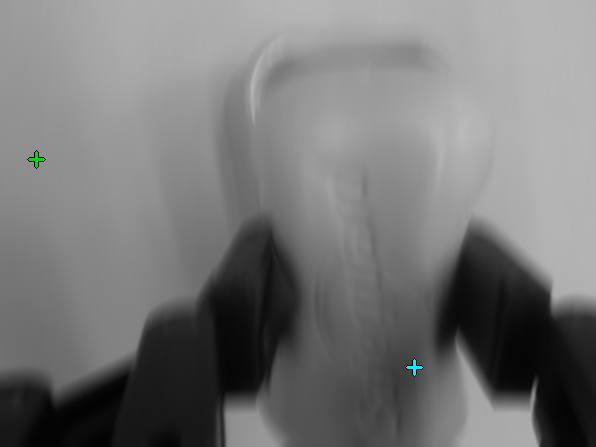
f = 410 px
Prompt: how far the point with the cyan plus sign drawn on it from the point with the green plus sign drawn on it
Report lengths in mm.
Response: 143 mm.

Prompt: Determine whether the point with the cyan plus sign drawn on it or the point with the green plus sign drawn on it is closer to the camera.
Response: The point with the cyan plus sign drawn on it.

